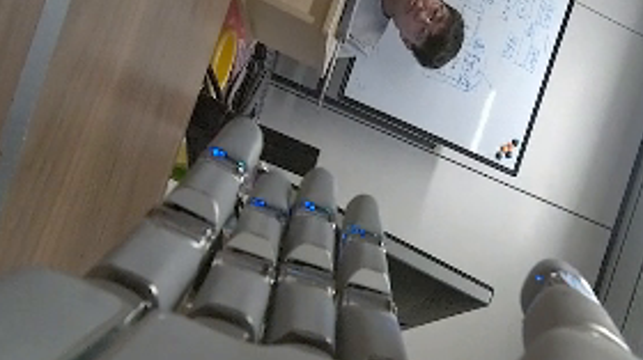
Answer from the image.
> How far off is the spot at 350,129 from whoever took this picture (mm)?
roughly 2176 millimetres
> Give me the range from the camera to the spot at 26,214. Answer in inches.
roughly 11.8 inches
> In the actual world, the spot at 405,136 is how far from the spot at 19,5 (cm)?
roughly 189.8 centimetres
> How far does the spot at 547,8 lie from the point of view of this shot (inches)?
roughly 80.1 inches
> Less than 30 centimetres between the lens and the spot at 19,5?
yes
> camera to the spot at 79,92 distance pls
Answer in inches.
roughly 12.4 inches
